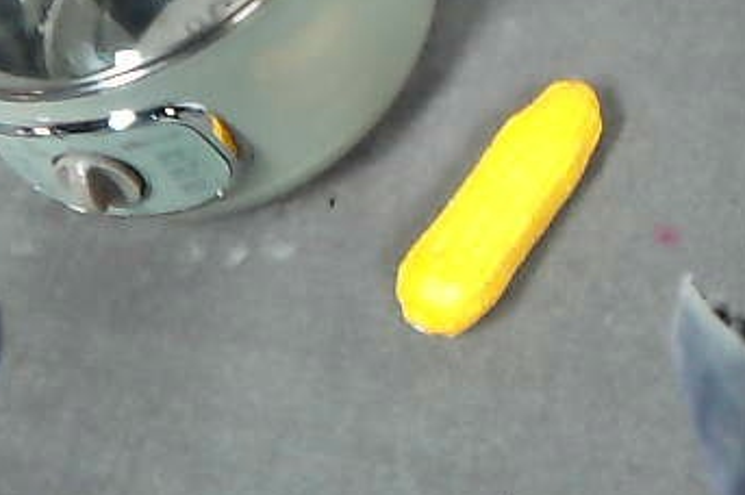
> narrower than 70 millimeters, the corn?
yep
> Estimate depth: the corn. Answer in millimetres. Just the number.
405
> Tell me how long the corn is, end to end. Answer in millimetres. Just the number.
134
